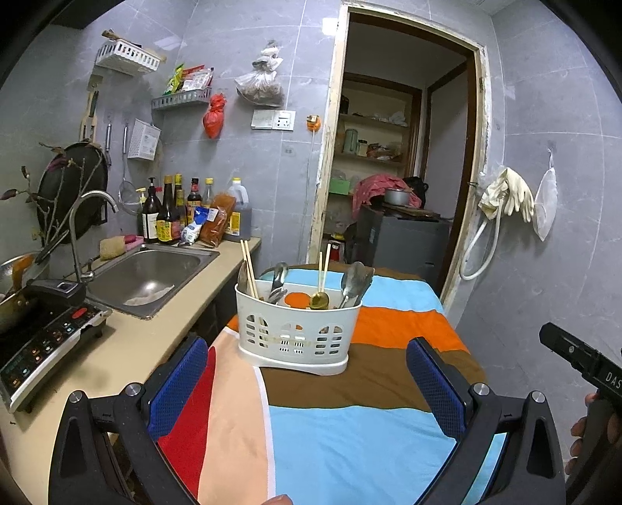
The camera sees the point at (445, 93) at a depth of 1.235 m.
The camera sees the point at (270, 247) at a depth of 1.016 m.
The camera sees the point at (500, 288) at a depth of 0.783 m.
